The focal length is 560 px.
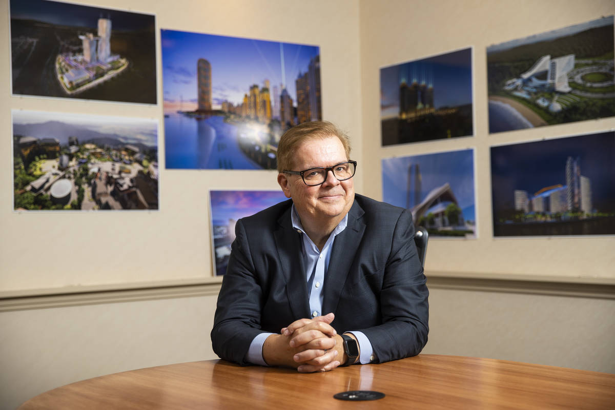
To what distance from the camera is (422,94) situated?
3.91 metres

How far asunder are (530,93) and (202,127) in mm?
2071

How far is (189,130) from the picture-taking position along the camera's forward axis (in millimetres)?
3664

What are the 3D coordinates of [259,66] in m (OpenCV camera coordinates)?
(-0.34, -0.97, 3.93)

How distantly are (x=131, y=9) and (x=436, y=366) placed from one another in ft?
9.59

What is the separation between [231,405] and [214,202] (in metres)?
2.57

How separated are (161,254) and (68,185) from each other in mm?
692

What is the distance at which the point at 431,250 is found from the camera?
389cm

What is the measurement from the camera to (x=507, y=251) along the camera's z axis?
3.46 m

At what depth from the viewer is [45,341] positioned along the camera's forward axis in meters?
3.13

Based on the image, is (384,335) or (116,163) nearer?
(384,335)

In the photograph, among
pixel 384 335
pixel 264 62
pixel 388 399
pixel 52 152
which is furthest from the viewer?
pixel 264 62

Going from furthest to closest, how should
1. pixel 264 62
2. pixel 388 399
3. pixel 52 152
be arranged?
pixel 264 62
pixel 52 152
pixel 388 399

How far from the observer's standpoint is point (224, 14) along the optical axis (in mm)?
3828

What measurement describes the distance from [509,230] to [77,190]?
103 inches

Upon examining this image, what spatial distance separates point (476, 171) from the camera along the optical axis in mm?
3615

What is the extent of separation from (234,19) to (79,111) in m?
1.25

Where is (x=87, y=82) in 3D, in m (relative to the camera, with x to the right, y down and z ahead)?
(-1.32, -0.73, 3.35)

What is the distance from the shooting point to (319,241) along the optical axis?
6.76ft

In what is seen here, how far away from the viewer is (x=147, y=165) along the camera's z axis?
11.5ft

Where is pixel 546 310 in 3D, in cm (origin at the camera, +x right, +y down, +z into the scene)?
(139, 62, 325)

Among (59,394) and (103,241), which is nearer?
(59,394)

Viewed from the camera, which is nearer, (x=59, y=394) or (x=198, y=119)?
(x=59, y=394)
